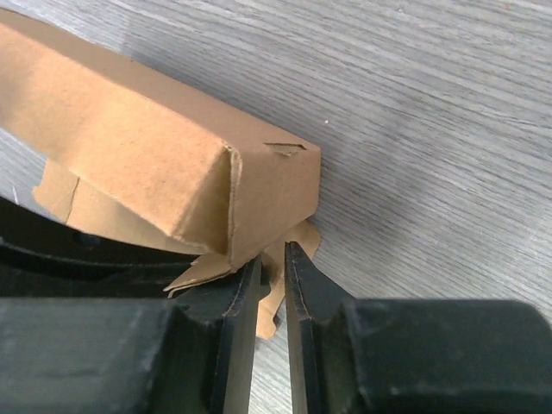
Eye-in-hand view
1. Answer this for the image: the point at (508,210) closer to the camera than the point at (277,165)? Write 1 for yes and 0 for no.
0
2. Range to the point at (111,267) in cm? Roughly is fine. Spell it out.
twelve centimetres
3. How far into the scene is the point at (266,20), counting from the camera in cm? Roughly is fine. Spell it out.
fifteen centimetres
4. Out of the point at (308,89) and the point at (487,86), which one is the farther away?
the point at (308,89)
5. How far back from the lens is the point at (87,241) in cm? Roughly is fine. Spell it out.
twelve centimetres
